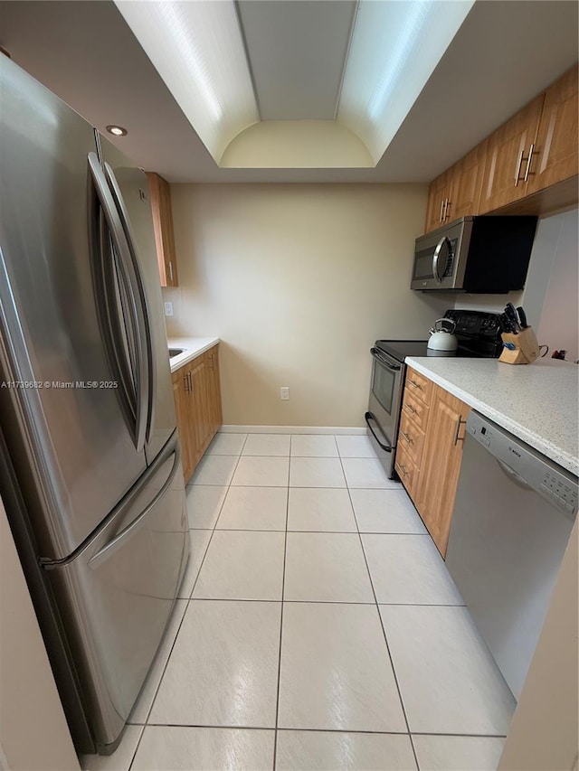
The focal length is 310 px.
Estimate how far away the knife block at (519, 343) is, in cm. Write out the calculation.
Edges: (499, 355), (539, 355)
True size ≈ 22.3 cm
Size in pixels = 539 − 499 = 40 px
Depth = focal length × true size / size in pixels = 310 × 22.3 / 40 = 172.8 cm
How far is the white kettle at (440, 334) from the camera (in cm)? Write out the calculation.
Edges: (442, 317), (442, 356)
True size ≈ 26.9 cm
Size in pixels = 356 − 317 = 39 px
Depth = focal length × true size / size in pixels = 310 × 26.9 / 39 = 213.8 cm
